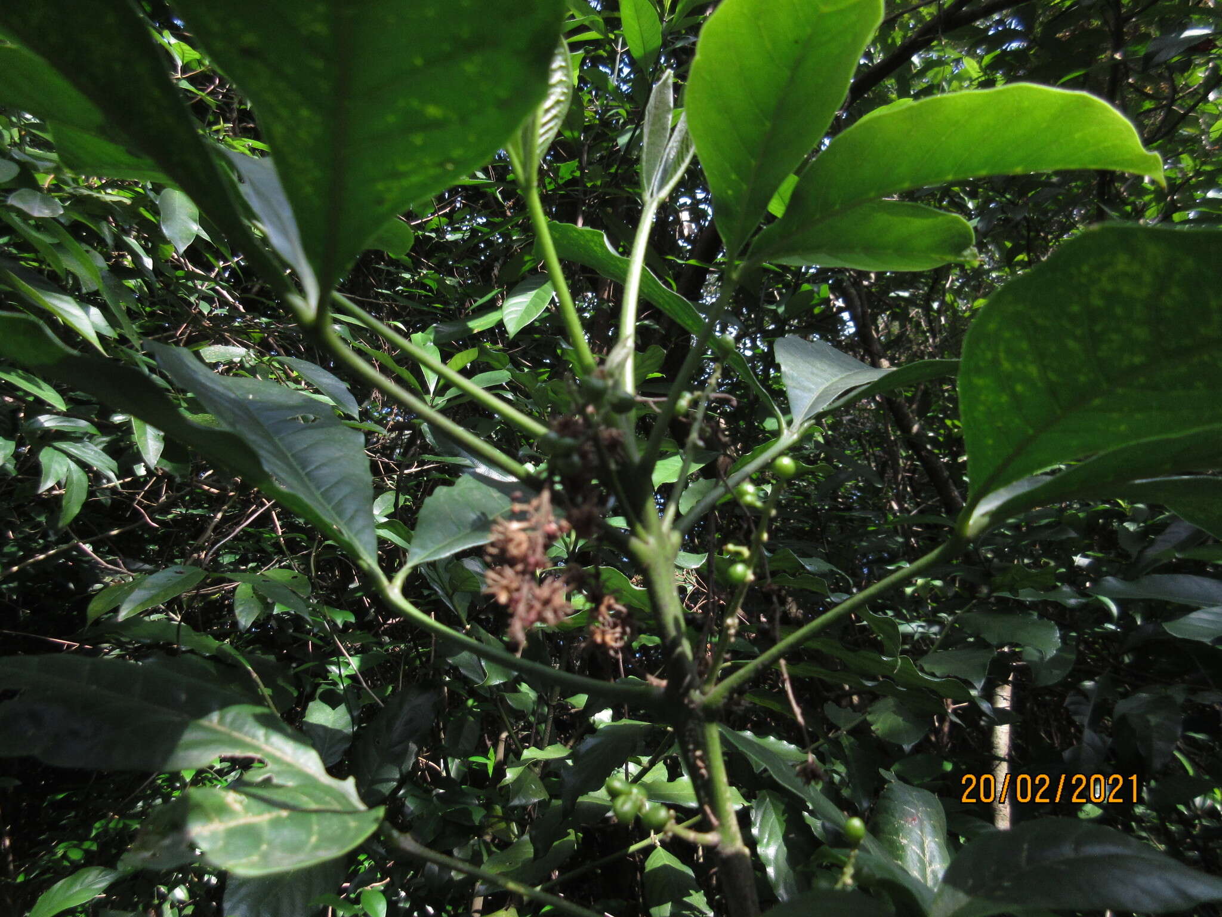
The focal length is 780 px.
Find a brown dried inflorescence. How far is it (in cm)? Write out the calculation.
Position in the image: (525, 566)
Edge pixels: (521, 494), (524, 641)
Span in the image = √((524 − 521)² + (641 − 494)²) = 147 px
Actual span ≈ 3.8 cm
Distance from the camera = focal length × actual span / span in the image = 780 × 3.8 / 147 = 20.2 cm
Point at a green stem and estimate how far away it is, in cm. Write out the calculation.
Position in the image: (514, 660)
Edge pixels: (372, 575), (653, 707)
Span in the image = √((653 − 372)² + (707 − 575)²) = 310 px
Actual span ≈ 8.6 cm
Distance from the camera = focal length × actual span / span in the image = 780 × 8.6 / 310 = 21.6 cm
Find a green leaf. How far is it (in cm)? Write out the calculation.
Position in the image: (953, 151)
Edge pixels: (715, 192), (1122, 115)
Span in the image = √((1122 − 715)² + (192 − 115)²) = 414 px
Actual span ≈ 13.1 cm
Distance from the camera = focal length × actual span / span in the image = 780 × 13.1 / 414 = 24.7 cm
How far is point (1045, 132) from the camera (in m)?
0.236
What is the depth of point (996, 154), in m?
0.248
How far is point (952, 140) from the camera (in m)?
0.246
